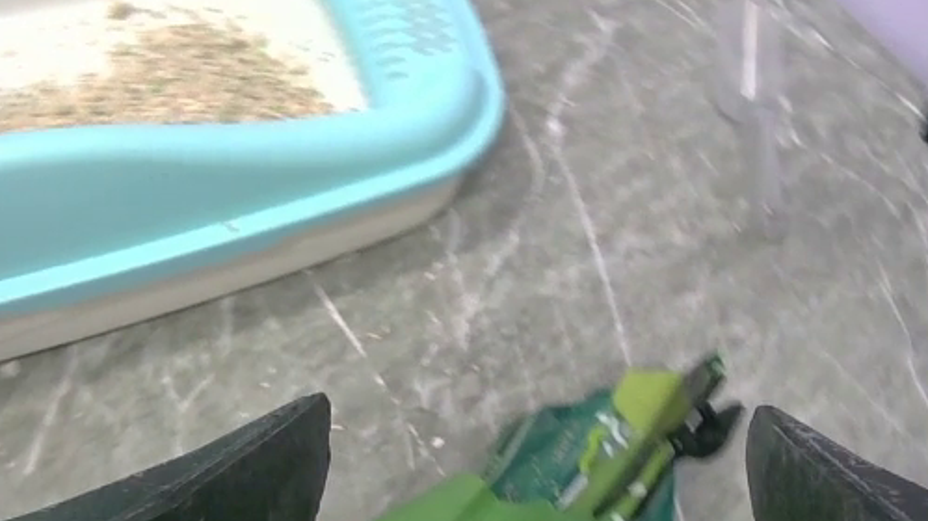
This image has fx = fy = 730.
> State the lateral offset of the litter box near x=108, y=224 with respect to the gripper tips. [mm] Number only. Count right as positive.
-227
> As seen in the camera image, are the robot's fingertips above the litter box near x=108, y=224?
no
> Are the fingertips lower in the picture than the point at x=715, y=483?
no
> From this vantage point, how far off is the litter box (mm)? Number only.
362
